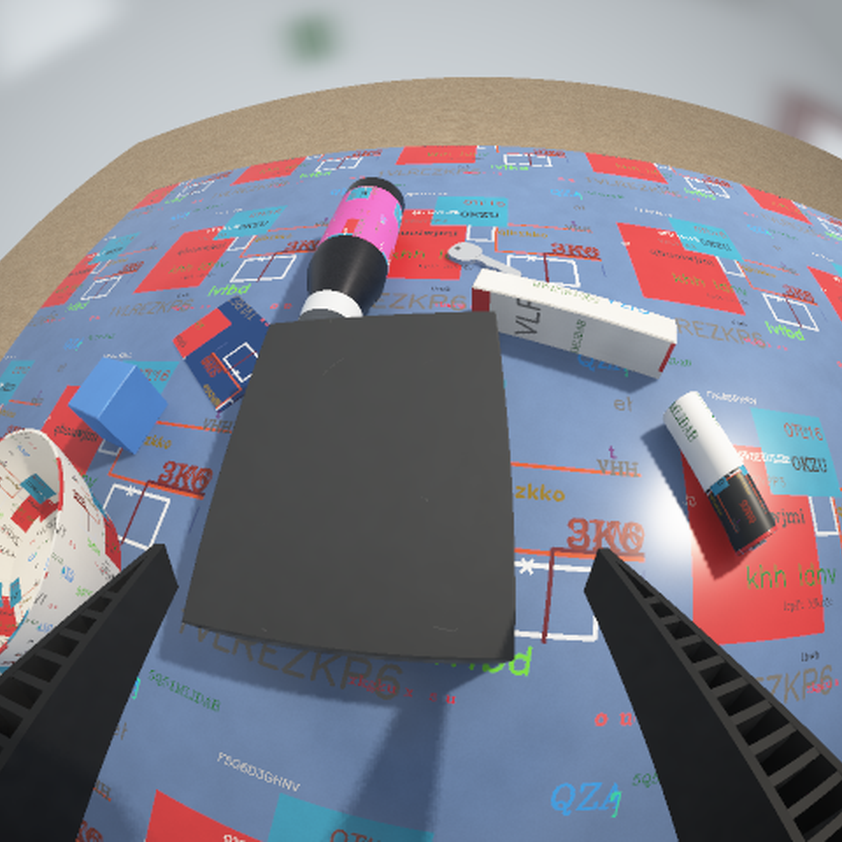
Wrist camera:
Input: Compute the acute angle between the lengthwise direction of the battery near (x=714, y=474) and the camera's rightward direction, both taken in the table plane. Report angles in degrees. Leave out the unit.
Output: 74
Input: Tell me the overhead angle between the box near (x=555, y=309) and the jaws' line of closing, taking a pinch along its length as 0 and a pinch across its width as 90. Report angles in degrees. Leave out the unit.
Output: 27
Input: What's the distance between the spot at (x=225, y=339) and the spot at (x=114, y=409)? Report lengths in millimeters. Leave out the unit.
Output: 82
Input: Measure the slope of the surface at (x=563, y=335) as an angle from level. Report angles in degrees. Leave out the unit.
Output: 90
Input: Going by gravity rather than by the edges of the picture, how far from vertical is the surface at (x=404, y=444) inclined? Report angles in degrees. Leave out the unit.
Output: 90
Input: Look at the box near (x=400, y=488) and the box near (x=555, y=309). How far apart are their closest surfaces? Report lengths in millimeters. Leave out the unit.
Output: 23
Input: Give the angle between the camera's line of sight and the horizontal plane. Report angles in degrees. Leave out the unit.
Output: 55
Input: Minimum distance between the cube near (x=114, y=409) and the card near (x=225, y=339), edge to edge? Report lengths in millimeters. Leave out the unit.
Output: 22
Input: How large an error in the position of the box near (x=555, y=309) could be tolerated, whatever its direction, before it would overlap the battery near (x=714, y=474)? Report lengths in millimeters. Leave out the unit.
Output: 22
